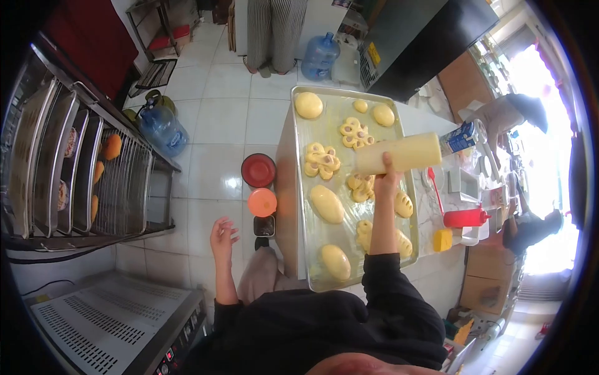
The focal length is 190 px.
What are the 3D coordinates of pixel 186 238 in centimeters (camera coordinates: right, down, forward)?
(-71.4, 37.4, 111.4)

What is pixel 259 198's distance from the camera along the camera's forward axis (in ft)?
3.18

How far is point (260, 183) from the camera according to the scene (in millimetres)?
1166

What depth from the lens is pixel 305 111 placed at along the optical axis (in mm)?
524

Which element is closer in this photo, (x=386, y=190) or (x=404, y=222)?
(x=386, y=190)

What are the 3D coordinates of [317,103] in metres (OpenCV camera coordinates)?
(0.073, -0.231, 0.527)

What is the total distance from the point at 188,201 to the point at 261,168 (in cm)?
56.6

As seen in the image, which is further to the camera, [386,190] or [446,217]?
[446,217]

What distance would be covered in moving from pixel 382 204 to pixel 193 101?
1480 mm

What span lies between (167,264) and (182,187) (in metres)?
0.57

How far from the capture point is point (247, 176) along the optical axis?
113.0 centimetres

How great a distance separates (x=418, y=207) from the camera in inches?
22.34

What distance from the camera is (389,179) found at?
36.3 cm

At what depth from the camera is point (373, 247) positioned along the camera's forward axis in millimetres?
406

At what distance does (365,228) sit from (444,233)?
361 millimetres

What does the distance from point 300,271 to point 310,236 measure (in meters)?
0.10

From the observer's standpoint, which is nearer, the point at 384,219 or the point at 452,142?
the point at 384,219

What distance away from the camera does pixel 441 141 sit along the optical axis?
602 millimetres

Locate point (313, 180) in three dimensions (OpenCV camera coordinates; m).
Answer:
(0.058, -0.005, 0.515)

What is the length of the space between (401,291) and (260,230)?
963mm

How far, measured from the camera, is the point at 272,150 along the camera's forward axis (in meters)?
1.35
